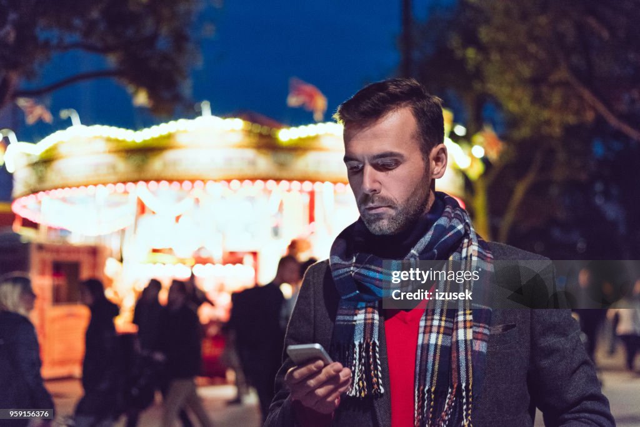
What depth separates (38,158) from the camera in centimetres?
1318

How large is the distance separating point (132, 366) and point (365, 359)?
5.92 m

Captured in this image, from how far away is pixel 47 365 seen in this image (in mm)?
14516

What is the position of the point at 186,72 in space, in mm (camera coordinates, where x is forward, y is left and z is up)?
(12812, 2420, 2561)

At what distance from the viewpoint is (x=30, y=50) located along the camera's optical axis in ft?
30.1

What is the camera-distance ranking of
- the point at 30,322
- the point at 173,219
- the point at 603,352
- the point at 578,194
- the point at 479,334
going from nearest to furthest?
the point at 479,334 < the point at 30,322 < the point at 173,219 < the point at 603,352 < the point at 578,194

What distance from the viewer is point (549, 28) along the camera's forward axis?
14086 mm

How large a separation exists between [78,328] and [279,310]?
9.65 meters

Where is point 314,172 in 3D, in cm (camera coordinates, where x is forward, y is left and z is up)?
(1227, 9, 71)

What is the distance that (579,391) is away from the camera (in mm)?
2008

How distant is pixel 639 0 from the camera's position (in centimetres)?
1117

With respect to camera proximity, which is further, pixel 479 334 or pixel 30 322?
pixel 30 322

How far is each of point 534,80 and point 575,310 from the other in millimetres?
4774

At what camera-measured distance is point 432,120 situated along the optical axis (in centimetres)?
224

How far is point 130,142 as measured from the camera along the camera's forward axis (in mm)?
12273

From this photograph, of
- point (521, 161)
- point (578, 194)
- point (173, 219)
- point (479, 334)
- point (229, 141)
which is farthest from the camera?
point (578, 194)

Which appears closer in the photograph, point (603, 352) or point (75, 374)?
point (75, 374)

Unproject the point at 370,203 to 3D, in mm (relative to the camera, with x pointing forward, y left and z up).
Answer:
(2152, -155, 30)

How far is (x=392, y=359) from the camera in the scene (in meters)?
2.12

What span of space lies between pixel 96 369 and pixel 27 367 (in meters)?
2.05

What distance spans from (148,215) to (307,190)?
12.5ft

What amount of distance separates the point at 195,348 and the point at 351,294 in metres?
6.17

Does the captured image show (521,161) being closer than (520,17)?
No
